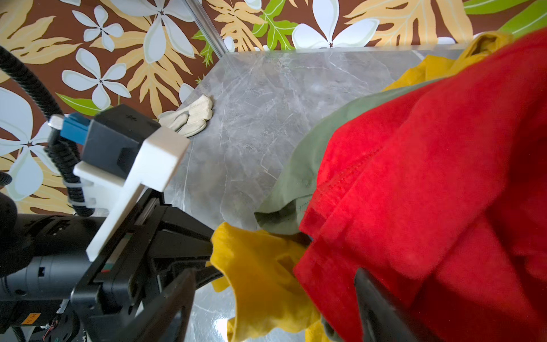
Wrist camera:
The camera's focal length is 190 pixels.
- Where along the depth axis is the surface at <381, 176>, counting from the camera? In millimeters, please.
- about 100 millimeters
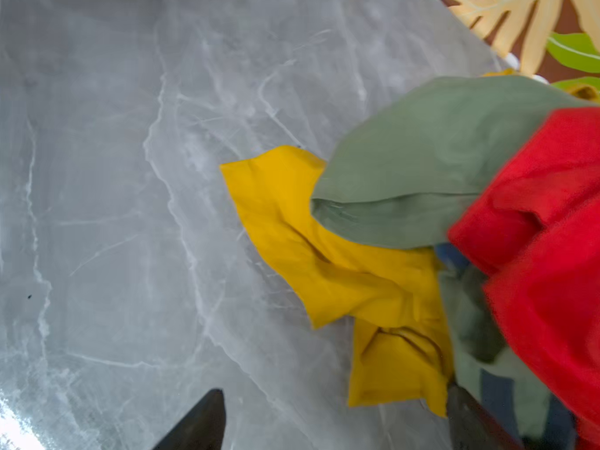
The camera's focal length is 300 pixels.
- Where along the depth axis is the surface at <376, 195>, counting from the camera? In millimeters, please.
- about 188 millimeters
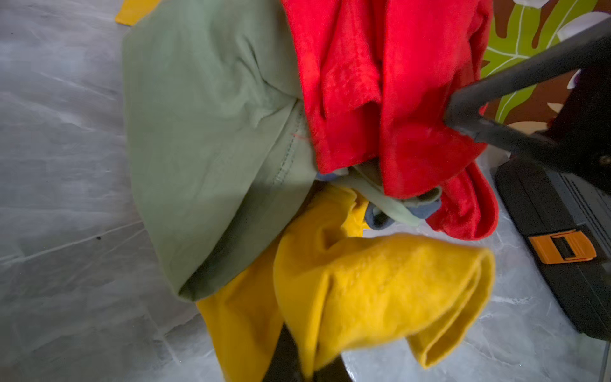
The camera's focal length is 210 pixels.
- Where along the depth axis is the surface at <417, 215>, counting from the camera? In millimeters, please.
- about 138 millimeters
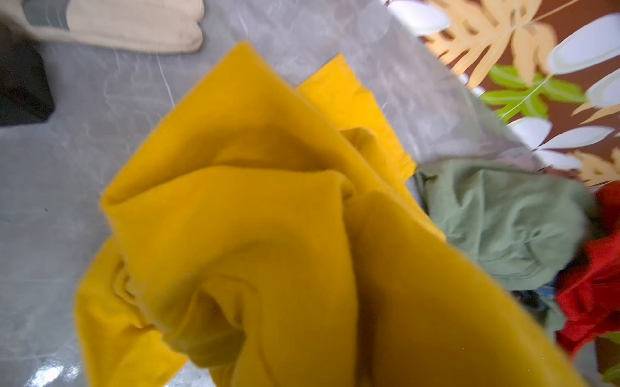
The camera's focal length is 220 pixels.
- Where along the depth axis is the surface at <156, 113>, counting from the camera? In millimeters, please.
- about 194 millimeters
